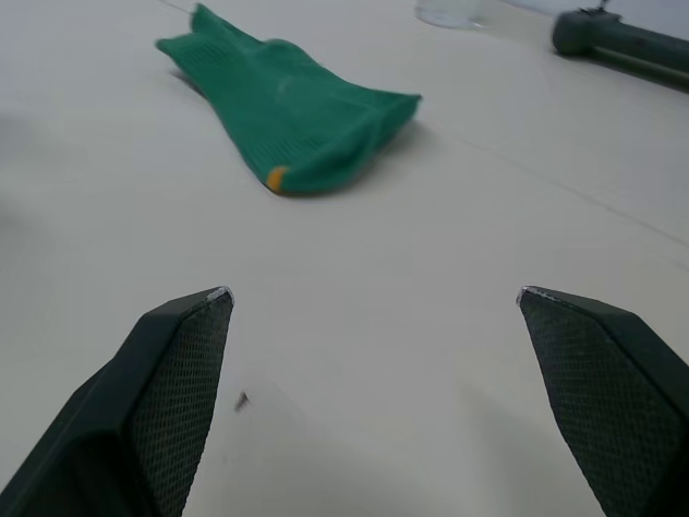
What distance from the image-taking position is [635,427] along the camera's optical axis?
0.209ft

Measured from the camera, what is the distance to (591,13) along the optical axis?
1.418 feet

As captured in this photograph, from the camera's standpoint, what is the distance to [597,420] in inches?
2.84

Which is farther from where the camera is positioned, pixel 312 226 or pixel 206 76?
pixel 206 76

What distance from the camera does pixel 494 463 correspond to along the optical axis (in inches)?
4.21

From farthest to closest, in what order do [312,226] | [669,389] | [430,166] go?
1. [430,166]
2. [312,226]
3. [669,389]

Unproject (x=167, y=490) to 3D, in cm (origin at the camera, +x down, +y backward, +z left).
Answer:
(3.5, -6.4, 2.7)

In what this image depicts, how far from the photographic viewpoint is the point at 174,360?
0.068m

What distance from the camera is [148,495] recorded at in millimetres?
60

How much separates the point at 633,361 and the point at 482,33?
471 millimetres

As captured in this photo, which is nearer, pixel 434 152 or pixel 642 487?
pixel 642 487

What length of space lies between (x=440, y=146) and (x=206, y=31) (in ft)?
0.631

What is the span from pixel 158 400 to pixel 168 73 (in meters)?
0.301

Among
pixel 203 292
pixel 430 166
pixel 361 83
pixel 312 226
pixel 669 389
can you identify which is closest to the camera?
pixel 669 389

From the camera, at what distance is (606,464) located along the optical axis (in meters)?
0.070

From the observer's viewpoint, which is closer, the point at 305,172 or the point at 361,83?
the point at 305,172

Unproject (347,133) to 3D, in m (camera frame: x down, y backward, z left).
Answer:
(-0.068, -0.232, -0.001)

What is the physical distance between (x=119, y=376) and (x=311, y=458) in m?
0.059

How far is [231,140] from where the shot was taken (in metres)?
0.246

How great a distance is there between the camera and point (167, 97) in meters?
0.275

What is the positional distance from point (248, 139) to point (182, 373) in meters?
0.196

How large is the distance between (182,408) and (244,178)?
16.5 centimetres

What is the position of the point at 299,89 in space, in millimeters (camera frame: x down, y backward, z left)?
(-113, -285, 31)
